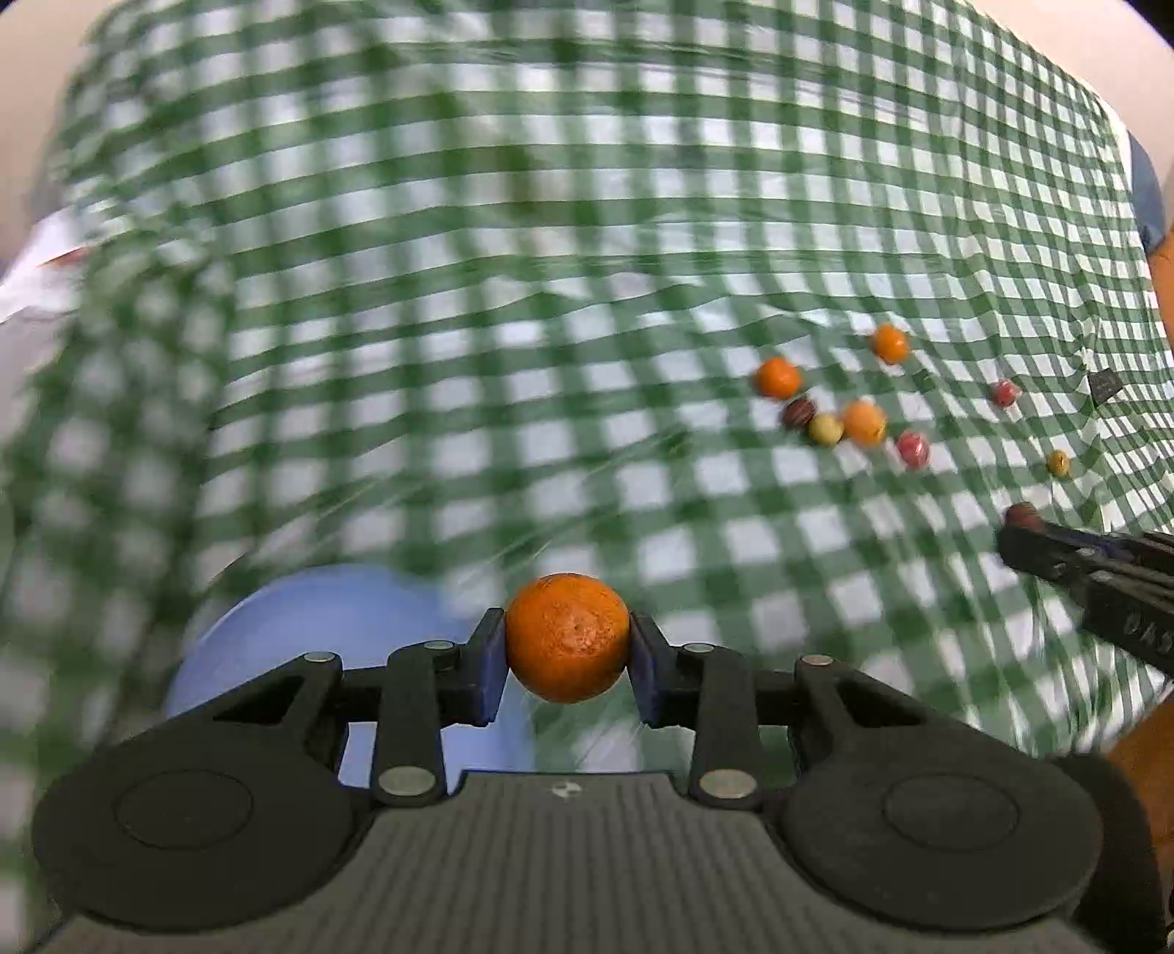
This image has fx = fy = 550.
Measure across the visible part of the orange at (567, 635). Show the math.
Real span: about 3.5 cm
Edges: (567, 573), (567, 703)
Apparent span = 703 - 573 = 130 px
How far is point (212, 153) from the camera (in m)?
0.35
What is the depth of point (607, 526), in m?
0.35
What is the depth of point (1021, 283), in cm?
51.9
